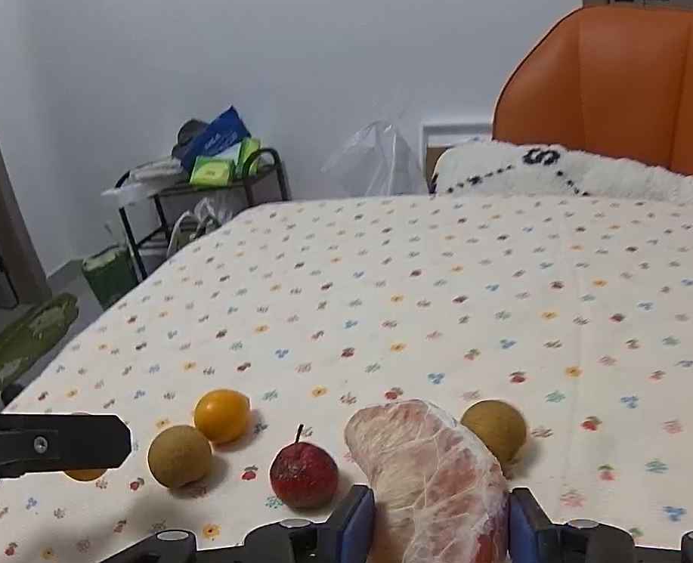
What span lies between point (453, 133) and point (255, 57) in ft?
2.35

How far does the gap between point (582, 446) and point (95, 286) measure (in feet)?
6.91

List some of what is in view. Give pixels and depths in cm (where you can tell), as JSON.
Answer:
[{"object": "brown round fruit", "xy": [493, 430]}, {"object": "peeled pomelo segment", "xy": [437, 515], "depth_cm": 12.2}, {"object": "table", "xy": [579, 289], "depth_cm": 30.0}, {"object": "small orange", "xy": [221, 415], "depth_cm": 23.7}, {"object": "stem", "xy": [299, 434]}]

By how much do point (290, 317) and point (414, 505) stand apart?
216mm

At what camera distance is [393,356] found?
27.7cm

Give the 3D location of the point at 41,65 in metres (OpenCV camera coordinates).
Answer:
(-1.395, -1.000, 2.139)

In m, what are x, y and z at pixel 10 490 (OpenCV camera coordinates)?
(-0.181, 0.098, 0.242)

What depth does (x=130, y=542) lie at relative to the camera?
0.20 metres

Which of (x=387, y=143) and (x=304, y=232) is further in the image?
(x=387, y=143)

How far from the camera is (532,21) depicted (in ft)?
4.64

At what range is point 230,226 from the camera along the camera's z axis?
0.51m

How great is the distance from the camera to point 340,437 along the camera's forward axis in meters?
0.23

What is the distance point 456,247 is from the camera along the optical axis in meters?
0.38

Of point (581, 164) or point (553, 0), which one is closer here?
point (581, 164)

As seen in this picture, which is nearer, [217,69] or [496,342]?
[496,342]

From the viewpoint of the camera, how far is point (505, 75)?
1.52m

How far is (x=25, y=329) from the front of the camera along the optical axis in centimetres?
227.8

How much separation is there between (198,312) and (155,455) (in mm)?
159
